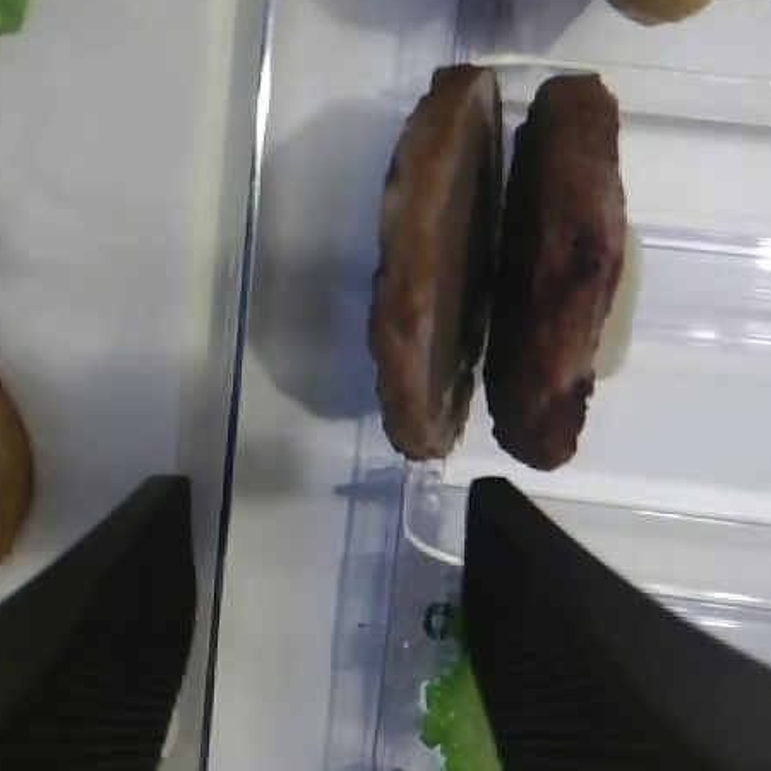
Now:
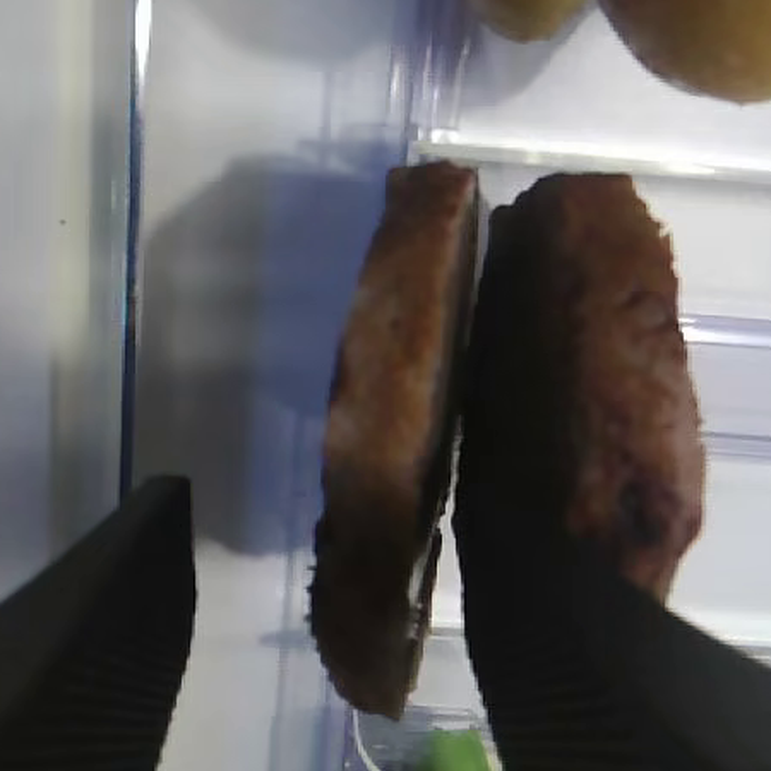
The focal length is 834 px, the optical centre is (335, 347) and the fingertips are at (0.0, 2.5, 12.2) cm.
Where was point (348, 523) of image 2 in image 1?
[395, 263]
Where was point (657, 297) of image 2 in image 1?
[600, 128]
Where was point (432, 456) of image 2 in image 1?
[453, 232]
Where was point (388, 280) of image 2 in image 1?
[425, 117]
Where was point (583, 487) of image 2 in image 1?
[547, 245]
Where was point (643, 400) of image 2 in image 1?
[586, 182]
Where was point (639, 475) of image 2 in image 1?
[581, 232]
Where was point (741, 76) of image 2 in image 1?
out of view
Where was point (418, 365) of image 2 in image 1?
[439, 159]
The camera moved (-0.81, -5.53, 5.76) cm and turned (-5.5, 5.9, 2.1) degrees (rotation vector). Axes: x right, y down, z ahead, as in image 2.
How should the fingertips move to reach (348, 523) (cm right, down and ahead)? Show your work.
Same point in image 1: (395, 263)
Lens distortion: small
With the camera's turn undone = (395, 263) rotated by (5.5, -5.9, -2.1) degrees = (305, 181)
Parallax in y = 181 - 523 = -342 px
Pixels from centre = 181 - 347 = -166 px
Depth = (focal length * move down - pixels from centre * move ahead) / parallax = (834 * (-5.53) - (-166) * 5.76) / (-342) = (-4612.02 - (-956.16)) / (-342) = -3655.86 / (-342) = 10.7 cm
Right of the camera = (x - centre x) * depth / focal length = (348 - 335) * 10.7 / 834 = 0.2 cm
Down from the camera = (y - centre y) * depth / focal length = (523 - 347) * 10.7 / 834 = 2.3 cm
From the fingertips = (right, down, depth) - fingertips = (0.2, 2.3, 10.7) - (0.0, 2.5, 12.2) = (0.2, -0.2, -1.5) cm
Would closing now pinch that exact spot? yes
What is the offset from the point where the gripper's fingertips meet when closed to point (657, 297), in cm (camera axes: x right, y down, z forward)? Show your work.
Same point in image 1: (600, 128)
Lens distortion: small
With the camera's turn undone = (600, 128) rotated by (5.5, -5.9, -2.1) degrees = (505, 39)
Parallax in y = 39 - 297 = -258 px
Pixels from centre = 39 - 347 = -308 px
Depth = (focal length * move down - pixels from centre * move ahead) / parallax = (834 * (-5.53) - (-308) * 5.76) / (-258) = (-4612.02 - (-1774.08)) / (-258) = -2837.94 / (-258) = 11.0 cm
Right of the camera = (x - centre x) * depth / focal length = (657 - 335) * 11.0 / 834 = 4.2 cm
Down from the camera = (y - centre y) * depth / focal length = (297 - 347) * 11.0 / 834 = -0.7 cm
From the fingertips = (right, down, depth) - fingertips = (4.2, -0.7, 11.0) - (0.0, 2.5, 12.2) = (4.2, -3.2, -1.2) cm
Would closing now pinch that exact spot? no
